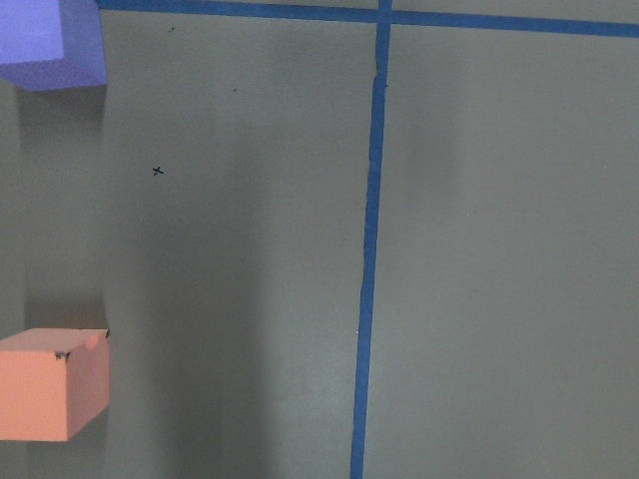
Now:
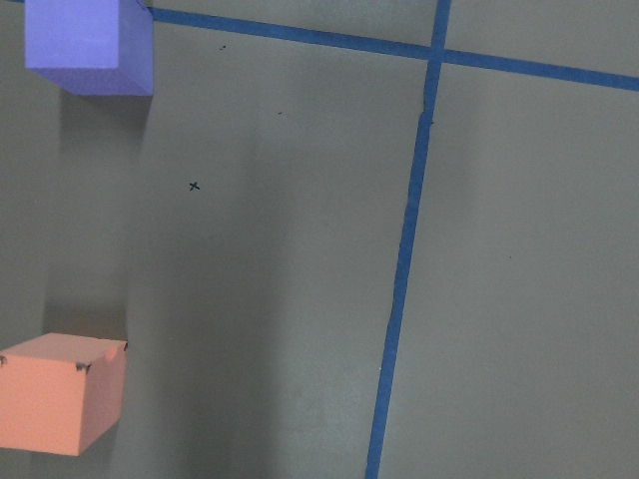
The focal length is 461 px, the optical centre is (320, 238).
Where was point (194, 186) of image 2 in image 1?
[157, 170]
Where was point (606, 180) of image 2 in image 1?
[563, 126]
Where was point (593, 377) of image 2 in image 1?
[566, 321]
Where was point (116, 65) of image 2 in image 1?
[62, 55]
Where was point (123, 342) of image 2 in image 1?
[104, 331]
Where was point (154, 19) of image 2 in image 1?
[100, 8]
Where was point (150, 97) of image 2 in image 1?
[104, 86]
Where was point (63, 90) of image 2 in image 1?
[18, 88]
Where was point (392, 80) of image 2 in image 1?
[343, 46]
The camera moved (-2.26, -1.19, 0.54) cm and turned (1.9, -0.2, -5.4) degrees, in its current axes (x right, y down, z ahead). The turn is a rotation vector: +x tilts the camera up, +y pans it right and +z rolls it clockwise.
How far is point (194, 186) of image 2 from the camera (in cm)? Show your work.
In image 1: (157, 170)
Lens distortion: small
Corrected for the turn = (157, 170) rotated by (-1.9, 0.2, 5.4) degrees = (166, 171)
Shift in x = 166 - 194 = -28 px
Pixels from centre = 166 - 320 = -154 px
Depth = (focal length · move right - pixels from centre · move ahead) / shift = (461 · (-2.26) - (-154) · 0.54) / (-28) = (-1041.86 - (-83.16)) / (-28) = -958.7 / (-28) = 34.2 cm
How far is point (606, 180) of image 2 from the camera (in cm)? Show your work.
In image 1: (563, 126)
Lens distortion: small
Corrected for the turn = (563, 126) rotated by (-1.9, 0.2, 5.4) degrees = (572, 165)
Shift in x = 572 - 606 = -34 px
Pixels from centre = 572 - 320 = 252 px
Depth = (focal length · move right - pixels from centre · move ahead) / shift = (461 · (-2.26) - 252 · 0.54) / (-34) = (-1041.86 - 136.08) / (-34) = -1177.94 / (-34) = 34.6 cm
